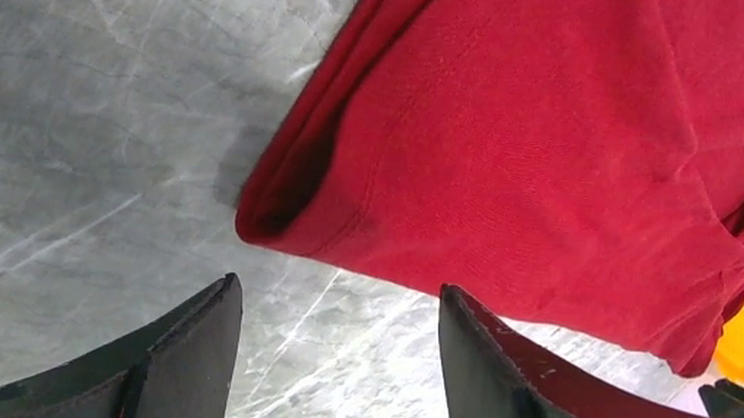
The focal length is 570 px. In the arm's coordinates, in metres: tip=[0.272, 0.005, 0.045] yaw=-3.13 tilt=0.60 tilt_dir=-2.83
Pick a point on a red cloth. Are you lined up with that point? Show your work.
Red cloth: pixel (560, 116)
Where the gripper would land if lowered vertically: (288, 231)
Offset right in the picture ≈ 0.116 m
Offset up in the picture ≈ 0.004 m
Picture right, in the arm's axes = (cos(yaw), sin(yaw)) = (cos(-3.13), sin(-3.13)) = (-1.000, -0.012)
Picture up, in the arm's axes = (-sin(yaw), cos(yaw)) = (0.012, -1.000)
Move = offset right × picture right + offset up × picture up = 0.116 × (-1.000, -0.012) + 0.004 × (0.012, -1.000) = (-0.116, -0.005) m
Target = tip + move = (0.272, 0.005) + (-0.116, -0.005) = (0.156, 0.000) m
Distance to move = √((-0.116)² + (-0.005)²) = 0.116 m
Lined up (within 0.02 m)? 0.116 ≥ 0.02, so no
